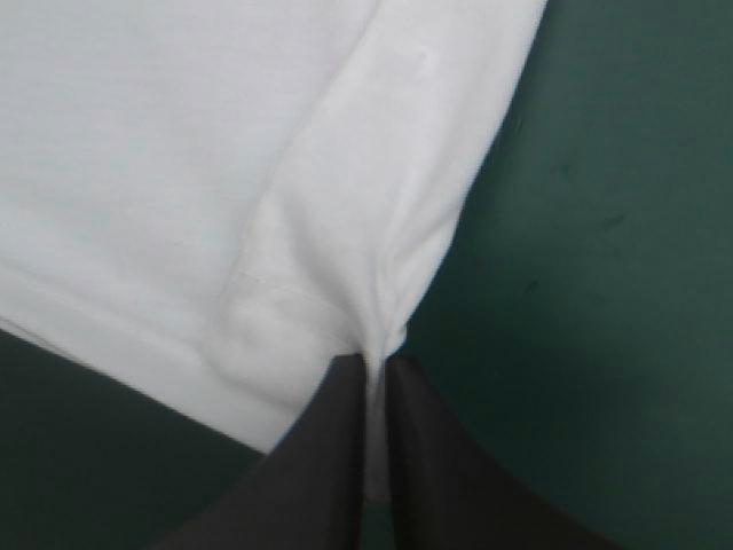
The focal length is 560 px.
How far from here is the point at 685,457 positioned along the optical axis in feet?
0.56

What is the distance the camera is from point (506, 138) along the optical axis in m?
0.19

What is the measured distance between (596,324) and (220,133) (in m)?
0.14

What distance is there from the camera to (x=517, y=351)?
0.598 feet

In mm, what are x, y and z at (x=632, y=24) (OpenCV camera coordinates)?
(84, -70, 180)

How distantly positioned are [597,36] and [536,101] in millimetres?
27

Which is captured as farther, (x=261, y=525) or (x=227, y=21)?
(x=227, y=21)

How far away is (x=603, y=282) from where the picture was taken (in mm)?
178

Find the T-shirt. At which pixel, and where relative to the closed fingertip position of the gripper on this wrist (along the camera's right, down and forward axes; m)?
[171, 149], offset (-0.070, -0.067, 0.080)

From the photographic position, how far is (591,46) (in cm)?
18.2

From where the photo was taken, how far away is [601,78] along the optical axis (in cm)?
18.1

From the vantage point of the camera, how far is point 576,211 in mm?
180

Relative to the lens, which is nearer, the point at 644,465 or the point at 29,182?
the point at 644,465

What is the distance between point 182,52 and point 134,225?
0.210 ft

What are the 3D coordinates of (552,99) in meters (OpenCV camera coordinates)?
(0.060, -0.048, 0.183)

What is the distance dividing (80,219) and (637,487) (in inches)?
8.13

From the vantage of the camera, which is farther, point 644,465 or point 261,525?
point 644,465

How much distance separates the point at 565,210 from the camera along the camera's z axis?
181mm
